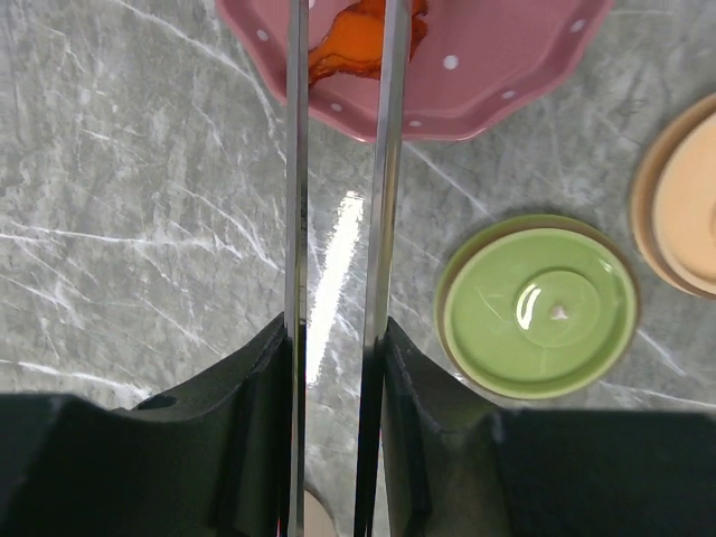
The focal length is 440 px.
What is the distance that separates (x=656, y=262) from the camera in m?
0.24

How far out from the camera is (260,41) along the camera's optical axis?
0.722 feet

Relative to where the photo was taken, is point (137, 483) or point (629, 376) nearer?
point (137, 483)

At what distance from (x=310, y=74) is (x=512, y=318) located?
0.17 metres

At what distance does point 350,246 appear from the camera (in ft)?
0.87

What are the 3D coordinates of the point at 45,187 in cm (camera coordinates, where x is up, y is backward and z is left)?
(5.4, -27.7, 19.9)

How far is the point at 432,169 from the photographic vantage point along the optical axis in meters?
0.25

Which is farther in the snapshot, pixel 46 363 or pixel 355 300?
pixel 46 363

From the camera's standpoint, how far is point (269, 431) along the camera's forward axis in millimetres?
87

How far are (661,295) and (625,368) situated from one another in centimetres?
4.9

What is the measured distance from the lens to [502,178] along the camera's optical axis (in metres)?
0.24

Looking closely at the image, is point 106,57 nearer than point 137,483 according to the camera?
No

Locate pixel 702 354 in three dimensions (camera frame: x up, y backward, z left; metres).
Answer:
(-0.049, -0.259, -0.206)

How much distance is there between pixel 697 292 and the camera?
0.773 ft

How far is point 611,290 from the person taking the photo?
24.2 centimetres

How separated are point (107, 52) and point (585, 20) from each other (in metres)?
0.25

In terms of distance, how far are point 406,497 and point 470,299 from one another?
0.663 feet
